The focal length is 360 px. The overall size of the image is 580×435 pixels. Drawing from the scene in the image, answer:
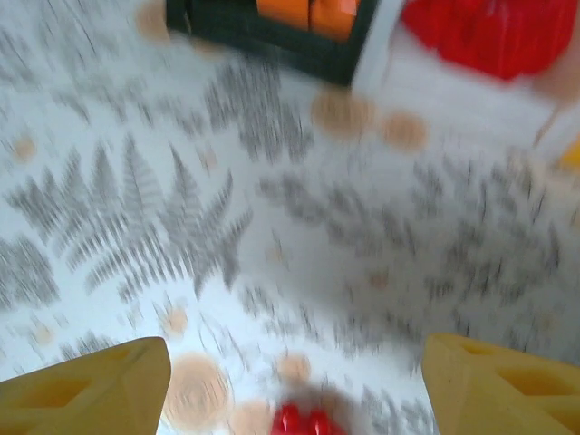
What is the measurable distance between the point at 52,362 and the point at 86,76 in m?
0.186

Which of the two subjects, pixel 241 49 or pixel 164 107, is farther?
pixel 164 107

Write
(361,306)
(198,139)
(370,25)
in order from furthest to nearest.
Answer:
(198,139), (361,306), (370,25)

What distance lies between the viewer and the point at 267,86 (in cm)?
23.9

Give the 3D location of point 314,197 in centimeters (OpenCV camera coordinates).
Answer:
(1.3, -1.3, 22.1)

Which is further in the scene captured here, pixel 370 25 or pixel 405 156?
pixel 405 156

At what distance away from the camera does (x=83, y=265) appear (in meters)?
0.215

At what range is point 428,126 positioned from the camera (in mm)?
230

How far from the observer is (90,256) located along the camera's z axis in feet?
0.710

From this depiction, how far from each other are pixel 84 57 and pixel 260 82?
12.7cm

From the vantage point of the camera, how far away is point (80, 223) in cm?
22.1

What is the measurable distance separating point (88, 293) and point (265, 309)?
108 mm

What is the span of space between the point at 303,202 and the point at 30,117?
0.638ft

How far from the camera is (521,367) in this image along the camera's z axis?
71 millimetres

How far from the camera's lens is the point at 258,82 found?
0.240m

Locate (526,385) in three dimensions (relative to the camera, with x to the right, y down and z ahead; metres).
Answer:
(0.048, 0.035, 0.072)

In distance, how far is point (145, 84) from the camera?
24.1 cm
